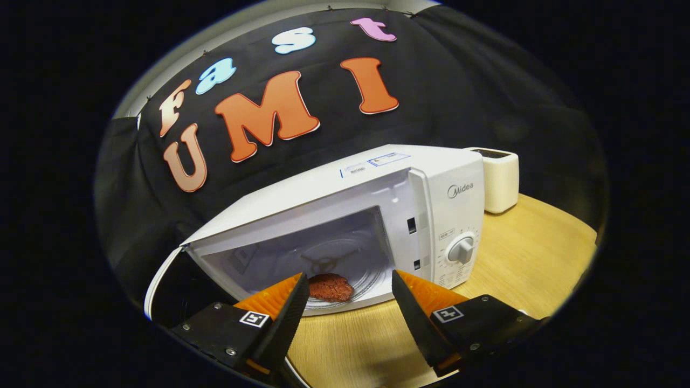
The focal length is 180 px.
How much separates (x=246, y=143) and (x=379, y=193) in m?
0.60

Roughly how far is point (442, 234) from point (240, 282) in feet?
1.04

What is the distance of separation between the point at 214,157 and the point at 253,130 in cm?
22.0

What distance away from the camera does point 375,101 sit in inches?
21.85

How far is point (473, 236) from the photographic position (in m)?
0.15

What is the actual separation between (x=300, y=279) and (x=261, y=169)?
1.885 feet

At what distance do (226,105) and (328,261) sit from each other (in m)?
0.73

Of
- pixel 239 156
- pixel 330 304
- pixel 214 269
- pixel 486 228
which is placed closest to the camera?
pixel 214 269

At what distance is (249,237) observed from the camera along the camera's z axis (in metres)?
0.16

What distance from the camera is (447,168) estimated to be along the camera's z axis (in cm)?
12.3

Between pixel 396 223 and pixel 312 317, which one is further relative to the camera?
pixel 312 317

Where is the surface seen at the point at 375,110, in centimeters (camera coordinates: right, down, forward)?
(11.0, -37.8, 57.0)

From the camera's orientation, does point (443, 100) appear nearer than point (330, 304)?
No

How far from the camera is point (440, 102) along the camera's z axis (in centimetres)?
57.5

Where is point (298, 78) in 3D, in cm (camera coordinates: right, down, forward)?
(-18.3, -51.1, 47.6)

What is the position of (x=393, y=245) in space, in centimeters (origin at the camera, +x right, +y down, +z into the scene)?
(5.1, 5.9, 17.8)

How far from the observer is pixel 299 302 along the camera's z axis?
0.11 meters

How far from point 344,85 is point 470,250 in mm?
677

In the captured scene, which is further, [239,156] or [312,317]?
[239,156]

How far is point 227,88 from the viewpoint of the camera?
43.5 centimetres

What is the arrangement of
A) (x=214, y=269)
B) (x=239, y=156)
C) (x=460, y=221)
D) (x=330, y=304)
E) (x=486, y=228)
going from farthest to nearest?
(x=239, y=156) > (x=486, y=228) > (x=330, y=304) > (x=214, y=269) > (x=460, y=221)

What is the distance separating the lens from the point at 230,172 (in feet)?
1.86

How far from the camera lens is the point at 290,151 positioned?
1.895 ft
